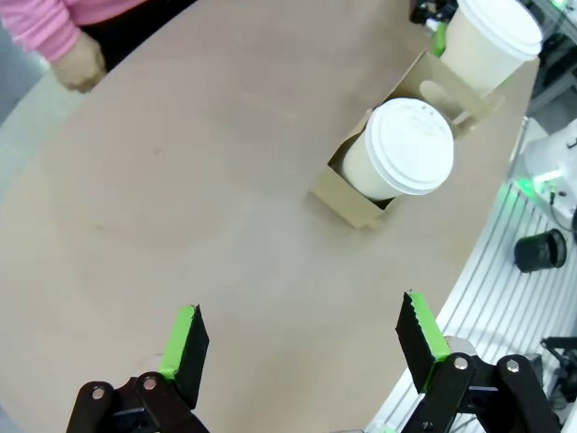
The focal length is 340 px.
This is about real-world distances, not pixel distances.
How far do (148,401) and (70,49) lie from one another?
0.558 metres

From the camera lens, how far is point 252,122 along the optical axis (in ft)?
1.518

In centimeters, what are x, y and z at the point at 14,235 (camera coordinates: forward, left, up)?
(38.0, 39.9, -2.5)

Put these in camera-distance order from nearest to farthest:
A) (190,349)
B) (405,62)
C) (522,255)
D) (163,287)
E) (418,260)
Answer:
(190,349), (163,287), (418,260), (405,62), (522,255)

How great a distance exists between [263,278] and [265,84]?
0.921ft

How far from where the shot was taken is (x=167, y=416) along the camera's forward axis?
78mm

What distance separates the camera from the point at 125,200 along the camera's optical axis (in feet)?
1.365

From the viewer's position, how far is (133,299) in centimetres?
38.8

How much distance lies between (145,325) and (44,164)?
28.5cm

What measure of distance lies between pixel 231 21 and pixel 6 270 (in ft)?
1.746

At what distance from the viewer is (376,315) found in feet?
1.385

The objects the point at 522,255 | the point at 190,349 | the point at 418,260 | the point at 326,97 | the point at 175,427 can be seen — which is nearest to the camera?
the point at 175,427

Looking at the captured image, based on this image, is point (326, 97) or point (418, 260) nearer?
point (418, 260)

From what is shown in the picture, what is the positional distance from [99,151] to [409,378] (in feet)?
2.102

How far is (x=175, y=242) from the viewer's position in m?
0.413

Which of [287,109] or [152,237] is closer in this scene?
[152,237]

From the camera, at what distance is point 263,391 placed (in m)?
0.383

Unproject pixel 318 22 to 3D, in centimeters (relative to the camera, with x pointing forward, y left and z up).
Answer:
(52.3, -5.4, 33.6)

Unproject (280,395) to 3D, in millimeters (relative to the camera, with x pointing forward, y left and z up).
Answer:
(384, 9, -224)

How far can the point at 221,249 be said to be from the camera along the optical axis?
16.46 inches

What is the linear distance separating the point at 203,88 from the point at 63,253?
309 millimetres

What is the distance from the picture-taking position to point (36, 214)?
39.3 cm

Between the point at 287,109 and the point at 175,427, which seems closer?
the point at 175,427
